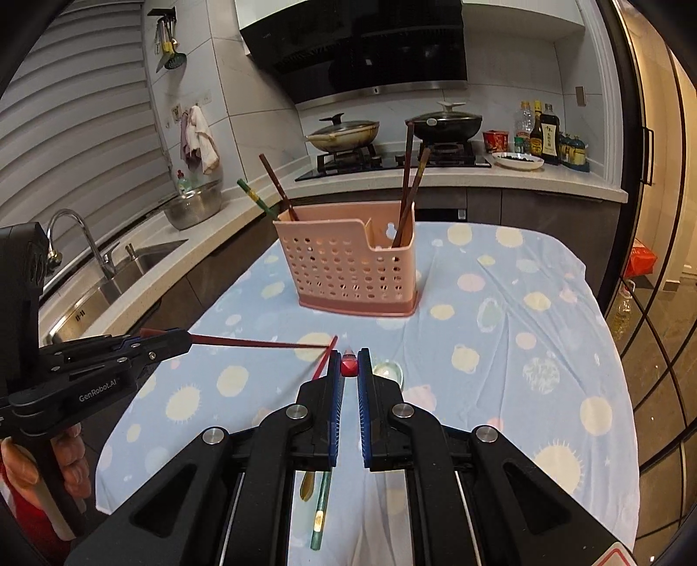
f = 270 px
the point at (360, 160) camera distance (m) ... 1.065
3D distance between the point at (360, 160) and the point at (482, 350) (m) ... 1.008
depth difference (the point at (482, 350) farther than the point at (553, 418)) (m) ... 0.097
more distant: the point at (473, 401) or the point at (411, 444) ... point at (473, 401)
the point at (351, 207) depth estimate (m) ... 0.365
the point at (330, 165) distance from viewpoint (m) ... 1.088
